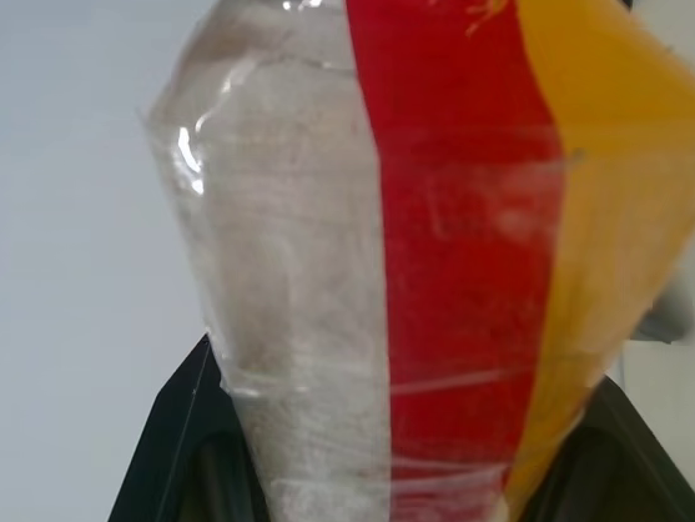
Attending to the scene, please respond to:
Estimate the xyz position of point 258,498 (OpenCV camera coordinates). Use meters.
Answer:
(-0.012, 0.032, 0.067)

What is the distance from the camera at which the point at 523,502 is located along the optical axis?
7.0 cm

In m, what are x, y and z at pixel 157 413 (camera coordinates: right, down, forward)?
(-0.026, 0.021, 0.065)

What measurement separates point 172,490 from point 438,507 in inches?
1.33

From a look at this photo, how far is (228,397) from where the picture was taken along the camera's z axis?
0.06 metres

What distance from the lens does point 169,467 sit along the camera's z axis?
5.8cm

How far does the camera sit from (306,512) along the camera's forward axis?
0.218 feet

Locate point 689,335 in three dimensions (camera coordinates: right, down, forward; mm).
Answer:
(246, 54, 361)

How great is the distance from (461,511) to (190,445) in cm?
3.6

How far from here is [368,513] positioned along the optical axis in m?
0.07

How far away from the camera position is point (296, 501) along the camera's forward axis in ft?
0.22

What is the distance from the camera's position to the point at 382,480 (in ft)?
0.21

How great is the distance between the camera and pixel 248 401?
65 mm

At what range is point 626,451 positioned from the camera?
0.216ft
